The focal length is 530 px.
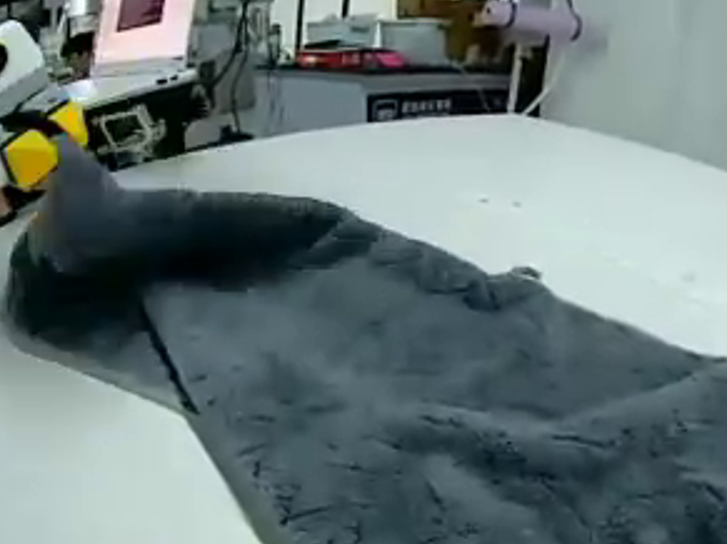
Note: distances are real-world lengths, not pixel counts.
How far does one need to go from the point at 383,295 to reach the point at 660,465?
19.0 cm

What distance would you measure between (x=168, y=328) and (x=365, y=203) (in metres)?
0.271

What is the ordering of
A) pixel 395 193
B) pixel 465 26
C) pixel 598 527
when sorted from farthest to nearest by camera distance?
pixel 465 26 > pixel 395 193 > pixel 598 527

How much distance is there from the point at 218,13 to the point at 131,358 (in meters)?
4.269

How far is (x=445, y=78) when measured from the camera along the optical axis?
240.9cm

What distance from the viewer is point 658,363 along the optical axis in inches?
9.94

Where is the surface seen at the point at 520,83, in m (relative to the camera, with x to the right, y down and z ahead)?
(0.779, -1.015, 2.574)

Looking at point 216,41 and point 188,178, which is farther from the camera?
point 216,41

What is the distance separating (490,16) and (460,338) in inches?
88.79

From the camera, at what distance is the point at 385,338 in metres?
0.284

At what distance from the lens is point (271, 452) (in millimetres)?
215

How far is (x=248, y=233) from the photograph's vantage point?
1.157 feet

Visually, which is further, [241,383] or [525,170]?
[525,170]

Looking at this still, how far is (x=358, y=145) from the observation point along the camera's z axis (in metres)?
0.795

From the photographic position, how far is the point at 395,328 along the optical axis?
0.959 feet

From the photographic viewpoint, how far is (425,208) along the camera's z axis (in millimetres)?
518

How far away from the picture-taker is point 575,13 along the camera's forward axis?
227.6cm

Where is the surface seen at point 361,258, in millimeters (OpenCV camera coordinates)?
(-2, -9, 357)

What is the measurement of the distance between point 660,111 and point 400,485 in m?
2.666

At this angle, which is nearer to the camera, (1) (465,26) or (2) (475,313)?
(2) (475,313)

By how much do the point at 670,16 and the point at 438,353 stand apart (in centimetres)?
266.1

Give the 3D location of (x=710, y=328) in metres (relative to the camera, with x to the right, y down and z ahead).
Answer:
(0.235, 0.037, 0.300)

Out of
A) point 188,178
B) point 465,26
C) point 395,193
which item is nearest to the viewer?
point 395,193
